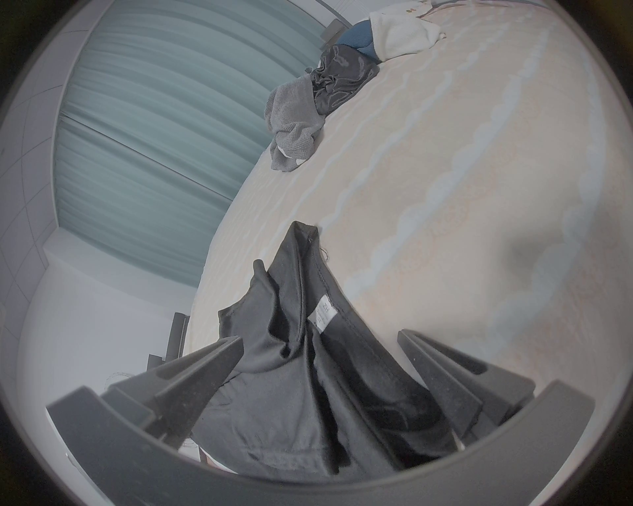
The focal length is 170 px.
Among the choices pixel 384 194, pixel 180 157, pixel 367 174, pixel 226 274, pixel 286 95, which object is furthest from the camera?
pixel 180 157

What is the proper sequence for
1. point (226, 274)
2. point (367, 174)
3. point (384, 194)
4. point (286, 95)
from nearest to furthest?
point (384, 194), point (367, 174), point (286, 95), point (226, 274)

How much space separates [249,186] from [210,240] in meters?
1.290

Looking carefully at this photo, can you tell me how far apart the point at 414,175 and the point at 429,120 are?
6.9cm

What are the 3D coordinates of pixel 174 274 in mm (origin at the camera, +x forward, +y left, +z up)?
(1903, 1912, -290)

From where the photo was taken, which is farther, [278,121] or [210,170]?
[210,170]

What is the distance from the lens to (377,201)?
0.130 meters

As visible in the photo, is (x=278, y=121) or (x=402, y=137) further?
(x=278, y=121)

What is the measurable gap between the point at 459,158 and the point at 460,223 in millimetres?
51

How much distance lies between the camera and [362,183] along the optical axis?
0.497ft

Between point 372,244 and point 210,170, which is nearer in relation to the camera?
point 372,244

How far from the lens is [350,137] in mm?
202

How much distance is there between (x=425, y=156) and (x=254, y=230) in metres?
0.338

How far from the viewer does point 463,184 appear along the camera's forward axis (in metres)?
0.081

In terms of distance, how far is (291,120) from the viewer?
0.881 feet

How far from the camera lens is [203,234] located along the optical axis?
5.366 feet

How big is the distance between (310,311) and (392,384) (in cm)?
8.4

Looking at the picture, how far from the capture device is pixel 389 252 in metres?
0.108

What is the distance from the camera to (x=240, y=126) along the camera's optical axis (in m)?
1.069

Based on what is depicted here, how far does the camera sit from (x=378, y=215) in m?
0.125

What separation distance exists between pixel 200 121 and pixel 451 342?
1.642m

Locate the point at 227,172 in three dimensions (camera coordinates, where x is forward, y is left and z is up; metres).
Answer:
(1.289, 0.760, 0.688)

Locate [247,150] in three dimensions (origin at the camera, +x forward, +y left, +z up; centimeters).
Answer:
(121.4, 56.1, 84.0)
